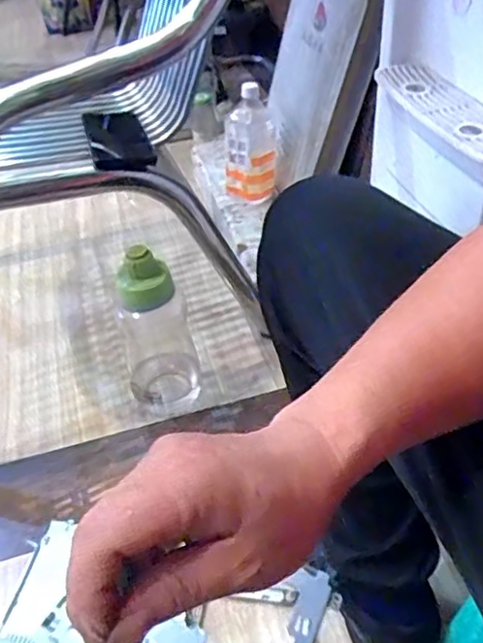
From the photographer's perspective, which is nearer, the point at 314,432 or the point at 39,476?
the point at 314,432

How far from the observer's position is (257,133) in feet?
3.86

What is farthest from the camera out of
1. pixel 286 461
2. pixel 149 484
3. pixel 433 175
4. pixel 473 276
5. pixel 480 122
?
pixel 433 175

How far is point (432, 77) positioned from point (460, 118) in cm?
9.7

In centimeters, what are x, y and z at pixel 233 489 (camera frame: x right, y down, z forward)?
(-0.3, 6.6, 24.7)

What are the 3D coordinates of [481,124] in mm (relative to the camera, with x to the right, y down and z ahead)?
(223, -184, 561)

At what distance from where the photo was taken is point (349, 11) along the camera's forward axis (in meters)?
1.00

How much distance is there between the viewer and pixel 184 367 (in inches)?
39.12

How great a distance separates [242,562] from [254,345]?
803mm

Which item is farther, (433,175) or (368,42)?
(368,42)

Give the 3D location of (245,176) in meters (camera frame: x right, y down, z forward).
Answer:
(0.009, -0.285, 1.192)

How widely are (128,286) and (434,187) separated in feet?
1.28

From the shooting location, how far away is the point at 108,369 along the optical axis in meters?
1.02

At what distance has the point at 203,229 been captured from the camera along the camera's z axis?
856 millimetres

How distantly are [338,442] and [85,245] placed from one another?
1.06 meters

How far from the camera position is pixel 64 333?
1.08 meters

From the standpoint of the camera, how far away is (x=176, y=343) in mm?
1024

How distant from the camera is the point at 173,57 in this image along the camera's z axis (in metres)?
0.64

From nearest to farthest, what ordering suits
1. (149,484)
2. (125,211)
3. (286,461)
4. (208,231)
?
(149,484)
(286,461)
(208,231)
(125,211)

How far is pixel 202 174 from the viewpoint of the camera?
1.35m

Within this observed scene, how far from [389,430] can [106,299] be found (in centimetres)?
90.6

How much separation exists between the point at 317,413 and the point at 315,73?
94.5 centimetres

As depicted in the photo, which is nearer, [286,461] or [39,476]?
[286,461]
